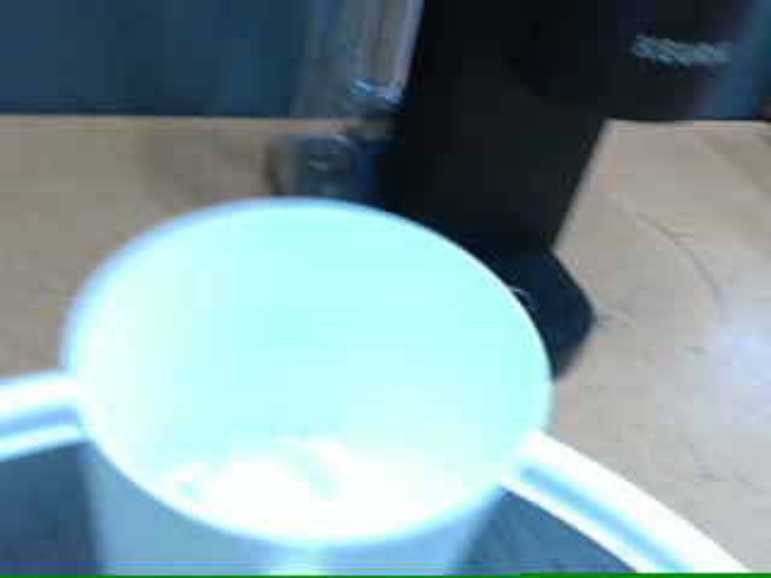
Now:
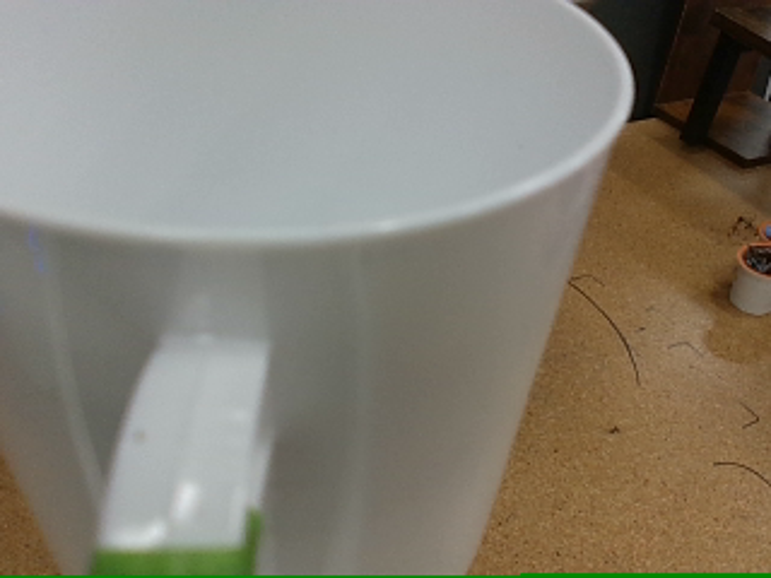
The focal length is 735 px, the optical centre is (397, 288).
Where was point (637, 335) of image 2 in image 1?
[729, 288]
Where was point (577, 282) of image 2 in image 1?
[676, 238]
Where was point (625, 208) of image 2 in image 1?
[730, 188]
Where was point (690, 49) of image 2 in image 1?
out of view
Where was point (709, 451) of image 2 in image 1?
out of view
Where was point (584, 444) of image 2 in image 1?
[670, 355]
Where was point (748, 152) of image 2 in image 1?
out of view
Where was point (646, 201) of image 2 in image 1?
[751, 187]
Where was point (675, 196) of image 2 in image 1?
out of view
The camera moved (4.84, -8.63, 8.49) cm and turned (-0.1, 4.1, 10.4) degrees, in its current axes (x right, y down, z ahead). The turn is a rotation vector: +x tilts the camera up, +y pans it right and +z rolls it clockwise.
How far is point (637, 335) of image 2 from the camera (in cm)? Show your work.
In image 1: (729, 288)
Lens distortion: small
Without the rotation = (729, 288) rotated by (0.1, -4.1, -10.4) degrees = (662, 233)
Parallax in y = 233 - 335 = -102 px
Pixels from centre = 233 - 288 = -55 px
Depth = (focal length * move down - pixels from centre * move ahead) / parallax = (735 * (-8.63) - (-55) * 8.49) / (-102) = (-6343.05 - (-466.95)) / (-102) = -5876.1 / (-102) = 57.6 cm
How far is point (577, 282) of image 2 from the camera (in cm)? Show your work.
In image 1: (676, 238)
Lens distortion: small
Without the rotation = (676, 238) rotated by (0.1, -4.1, -10.4) degrees = (604, 194)
Parallax in y = 194 - 282 = -88 px
Pixels from centre = 194 - 288 = -94 px
Depth = (focal length * move down - pixels from centre * move ahead) / parallax = (735 * (-8.63) - (-94) * 8.49) / (-88) = (-6343.05 - (-798.06)) / (-88) = -5544.99 / (-88) = 63.0 cm
